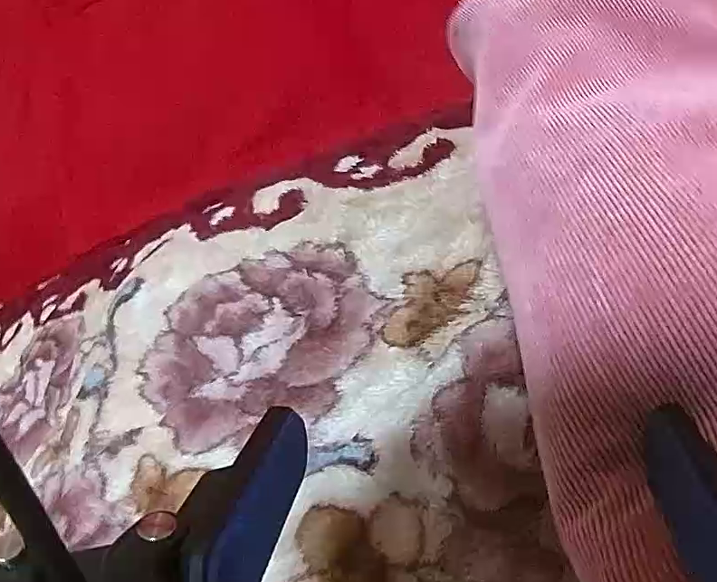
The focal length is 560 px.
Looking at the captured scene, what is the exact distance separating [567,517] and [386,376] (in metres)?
0.130

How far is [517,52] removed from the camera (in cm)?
19.7

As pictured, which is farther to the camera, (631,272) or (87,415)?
(87,415)

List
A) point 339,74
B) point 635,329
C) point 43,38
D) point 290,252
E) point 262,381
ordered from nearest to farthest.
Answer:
point 635,329, point 262,381, point 290,252, point 339,74, point 43,38

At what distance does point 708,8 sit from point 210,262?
299mm

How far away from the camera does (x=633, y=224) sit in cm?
12.9

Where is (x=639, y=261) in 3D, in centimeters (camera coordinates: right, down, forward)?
(6.8, -0.7, 12.3)

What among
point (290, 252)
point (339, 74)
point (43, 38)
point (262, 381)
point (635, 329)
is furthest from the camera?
point (43, 38)

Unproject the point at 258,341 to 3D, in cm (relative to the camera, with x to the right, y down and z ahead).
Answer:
(-5.2, 2.6, 28.3)

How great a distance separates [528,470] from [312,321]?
0.136m

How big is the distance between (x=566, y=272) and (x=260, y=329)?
0.184m

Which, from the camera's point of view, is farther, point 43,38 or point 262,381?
point 43,38

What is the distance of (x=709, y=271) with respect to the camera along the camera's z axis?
0.109 metres

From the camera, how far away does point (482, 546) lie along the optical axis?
0.546ft

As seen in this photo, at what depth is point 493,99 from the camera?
0.650ft

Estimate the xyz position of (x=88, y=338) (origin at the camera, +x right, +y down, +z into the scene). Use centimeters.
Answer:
(-19.3, 3.5, 36.0)

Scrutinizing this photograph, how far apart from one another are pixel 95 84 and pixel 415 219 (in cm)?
38.2

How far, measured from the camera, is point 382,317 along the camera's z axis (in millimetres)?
259

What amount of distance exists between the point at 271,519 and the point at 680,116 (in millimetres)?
151

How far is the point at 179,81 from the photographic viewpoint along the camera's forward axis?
452mm

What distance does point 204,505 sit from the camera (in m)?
0.087

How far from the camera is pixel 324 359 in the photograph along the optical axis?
0.258m
